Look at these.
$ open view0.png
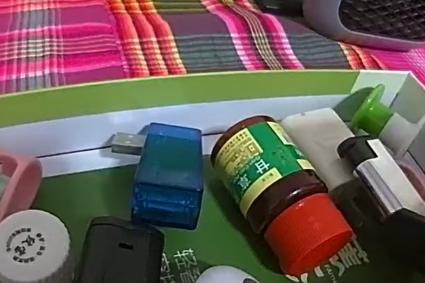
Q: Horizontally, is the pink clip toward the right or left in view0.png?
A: left
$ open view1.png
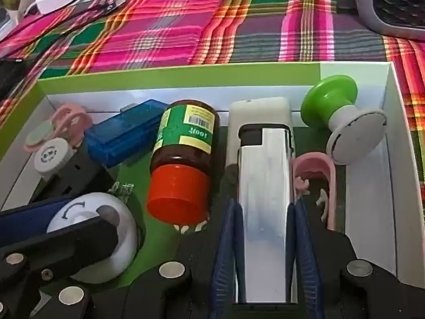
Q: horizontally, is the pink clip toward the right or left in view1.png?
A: right
